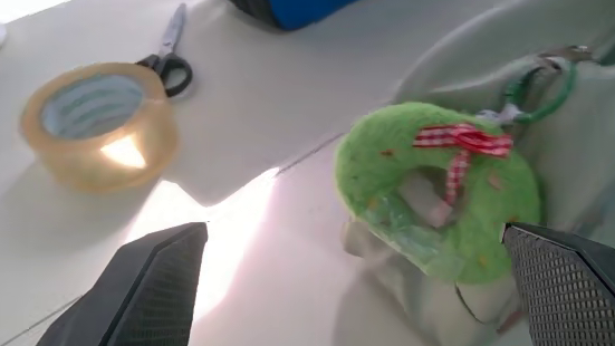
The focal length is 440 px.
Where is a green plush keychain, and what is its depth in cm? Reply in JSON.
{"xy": [405, 137], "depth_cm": 15.5}
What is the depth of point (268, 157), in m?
0.346
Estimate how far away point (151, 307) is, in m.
0.071
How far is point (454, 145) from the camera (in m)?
0.148
